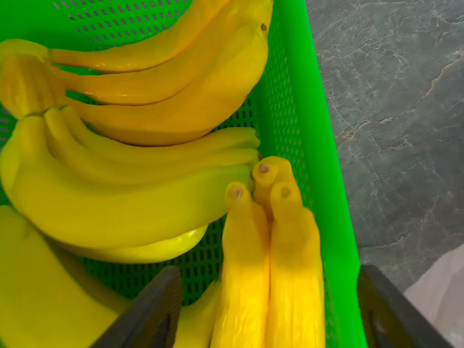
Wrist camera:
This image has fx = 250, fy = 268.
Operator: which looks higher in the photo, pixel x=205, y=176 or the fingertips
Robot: pixel x=205, y=176
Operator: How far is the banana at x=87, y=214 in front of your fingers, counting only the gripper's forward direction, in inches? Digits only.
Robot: 2.0
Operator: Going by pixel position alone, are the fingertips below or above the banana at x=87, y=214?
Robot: below
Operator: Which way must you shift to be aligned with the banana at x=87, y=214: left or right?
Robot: left
